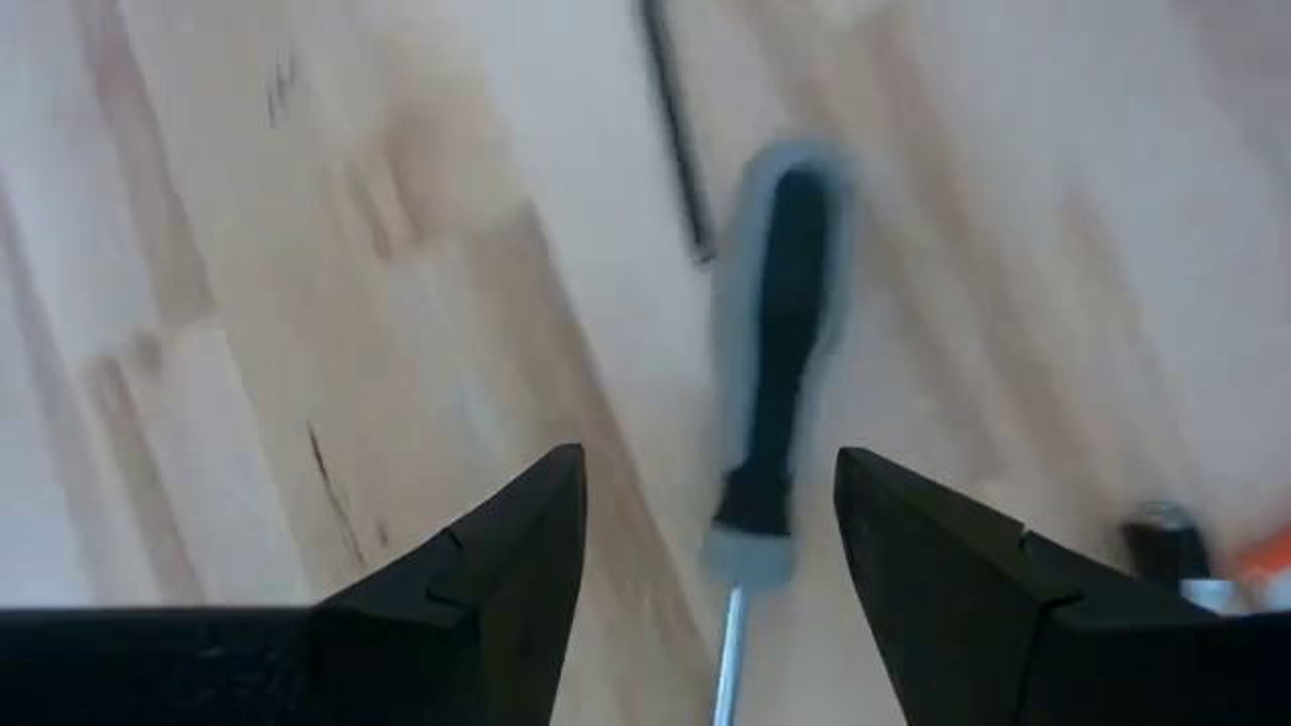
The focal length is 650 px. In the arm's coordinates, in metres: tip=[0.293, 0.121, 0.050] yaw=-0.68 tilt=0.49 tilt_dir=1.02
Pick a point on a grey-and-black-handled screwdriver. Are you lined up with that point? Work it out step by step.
Grey-and-black-handled screwdriver: at (767, 364)
Spot straight below the gripper: (713, 466)
Gap right in the image ~ 0.012 m
Gap up in the image ~ 0.023 m
Image right, in the arm's axes = (cos(yaw), sin(yaw)) = (cos(-0.68), sin(-0.68)) = (0.778, -0.629)
Image up, in the arm's axes = (-sin(yaw), cos(yaw)) = (0.629, 0.778)
Move = gap right * image right + gap up * image up = 0.012 * (0.778, -0.629) + 0.023 * (0.629, 0.778) = (0.024, 0.010) m
Goal = tip + move = (0.293, 0.121) + (0.024, 0.010) = (0.317, 0.131) m
Distance to move = sqrt(0.024**2 + 0.010**2) = 0.026 m
Lined up (within 0.02 m)? 0.026 >= 0.02, so no
